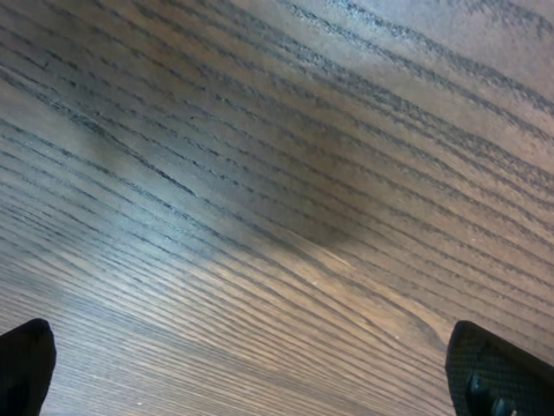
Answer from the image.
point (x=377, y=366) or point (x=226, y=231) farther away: point (x=377, y=366)
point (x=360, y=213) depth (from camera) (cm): 13.2
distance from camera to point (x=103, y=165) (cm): 11.2
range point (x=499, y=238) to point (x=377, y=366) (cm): 8.7
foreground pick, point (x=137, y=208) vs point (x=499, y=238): point (x=137, y=208)
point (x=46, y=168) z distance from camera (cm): 11.0
